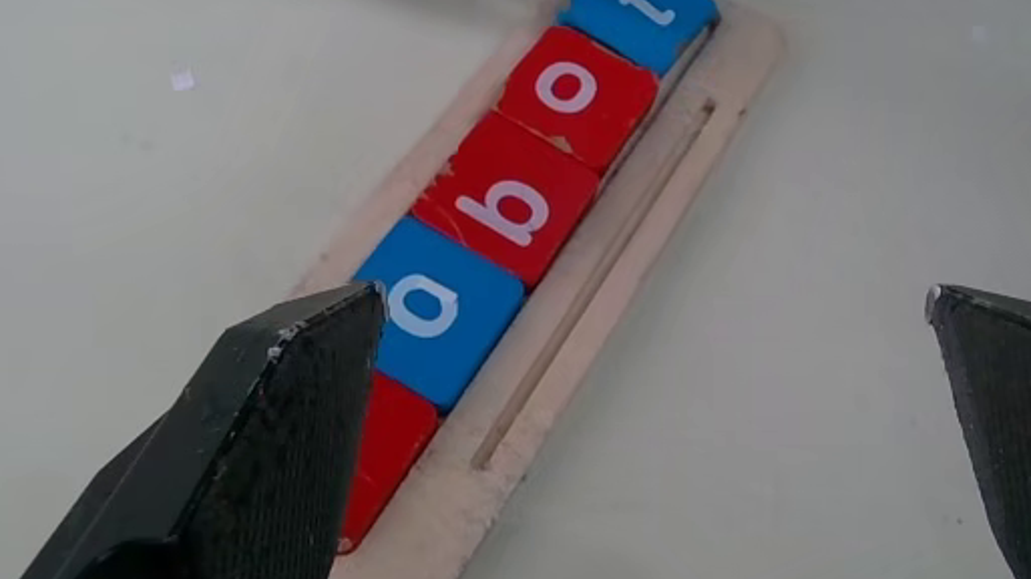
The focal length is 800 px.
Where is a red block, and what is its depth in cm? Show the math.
Pixel: (571, 91)
Edge pixels: (523, 59), (635, 130)
Size in the image = sqrt((635 - 523)^2 + (130 - 59)^2) = 133 px
Real size: about 3.2 cm
Distance from the camera = focal length * real size / size in the image = 800 * 3.2 / 133 = 19.2 cm
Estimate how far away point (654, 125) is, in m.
0.189
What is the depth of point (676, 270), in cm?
17.4
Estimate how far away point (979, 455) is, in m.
0.089
